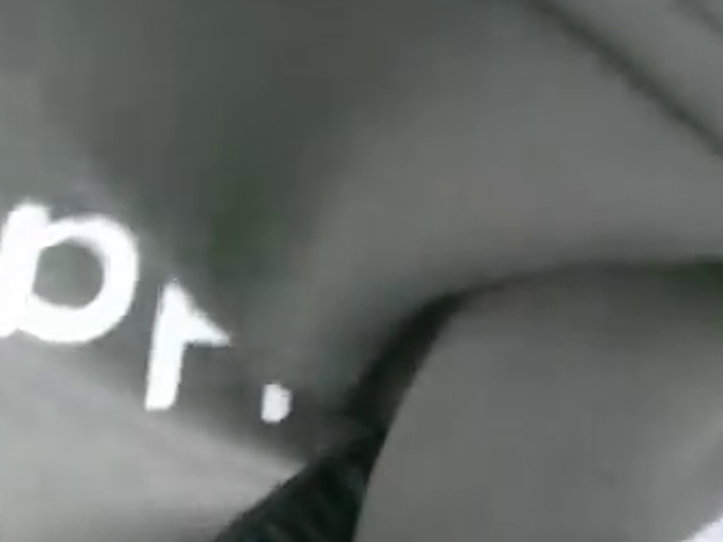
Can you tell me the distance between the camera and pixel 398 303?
0.115 meters

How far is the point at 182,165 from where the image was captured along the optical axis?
0.378 ft

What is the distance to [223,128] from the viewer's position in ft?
0.366

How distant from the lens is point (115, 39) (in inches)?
4.29

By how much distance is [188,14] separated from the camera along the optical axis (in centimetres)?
10.6

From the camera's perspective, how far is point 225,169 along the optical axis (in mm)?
114

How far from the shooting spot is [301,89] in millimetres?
107
